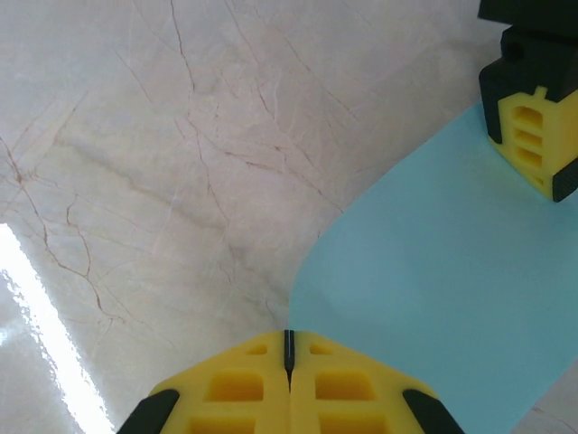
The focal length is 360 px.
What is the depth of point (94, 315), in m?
0.12
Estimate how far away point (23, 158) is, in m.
0.12
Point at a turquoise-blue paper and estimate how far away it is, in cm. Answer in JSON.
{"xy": [444, 276], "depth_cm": 13.3}
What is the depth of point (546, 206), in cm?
14.1
